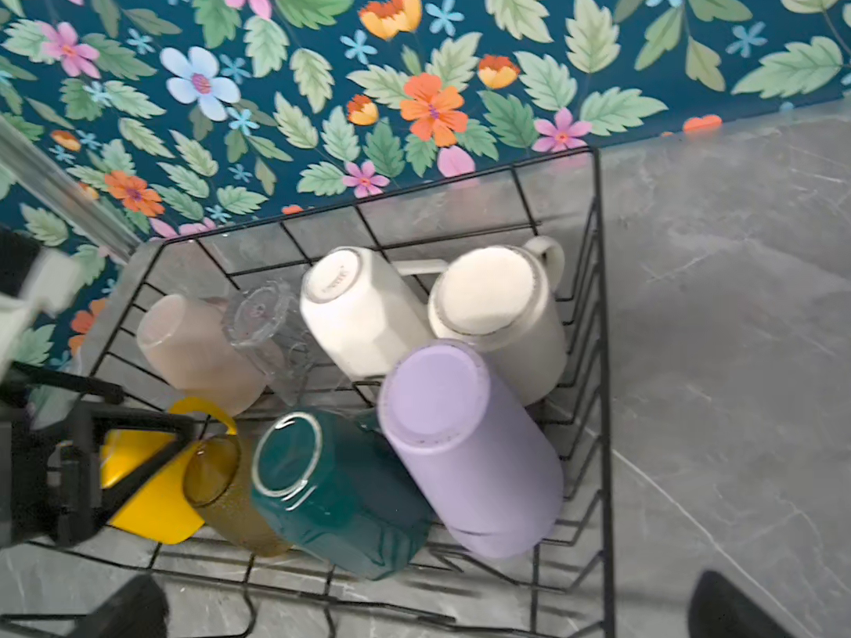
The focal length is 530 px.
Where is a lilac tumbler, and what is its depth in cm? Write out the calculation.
Location: (477, 455)
Opposite edges: (419, 488), (525, 411)
Size in pixels = sqrt((525 - 419)**2 + (488 - 411)**2) = 131 px
Real size ~ 6.9 cm
Distance = focal length * real size / size in pixels = 530 * 6.9 / 131 = 27.9 cm
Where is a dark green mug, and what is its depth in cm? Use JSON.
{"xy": [337, 498], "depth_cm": 29.8}
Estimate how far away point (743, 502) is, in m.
0.318
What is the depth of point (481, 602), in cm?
34.7
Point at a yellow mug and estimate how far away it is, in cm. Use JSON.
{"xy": [154, 514], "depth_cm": 40.2}
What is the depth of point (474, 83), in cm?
50.9
